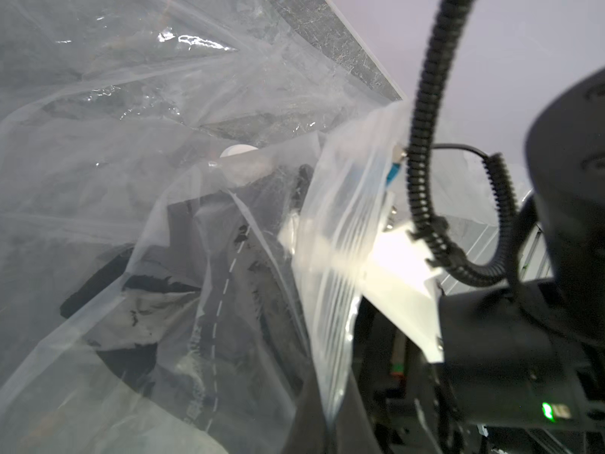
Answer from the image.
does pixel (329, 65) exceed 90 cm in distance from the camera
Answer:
No.
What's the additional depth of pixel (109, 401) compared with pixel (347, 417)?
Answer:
~14.8 cm.
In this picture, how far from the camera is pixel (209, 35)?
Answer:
~32.6 cm.
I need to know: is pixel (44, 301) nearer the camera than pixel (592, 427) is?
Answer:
No.
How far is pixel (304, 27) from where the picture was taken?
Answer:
~38.5 cm.
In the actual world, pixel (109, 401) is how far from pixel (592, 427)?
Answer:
~28.9 cm.
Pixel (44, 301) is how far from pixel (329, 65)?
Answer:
~41.0 cm.
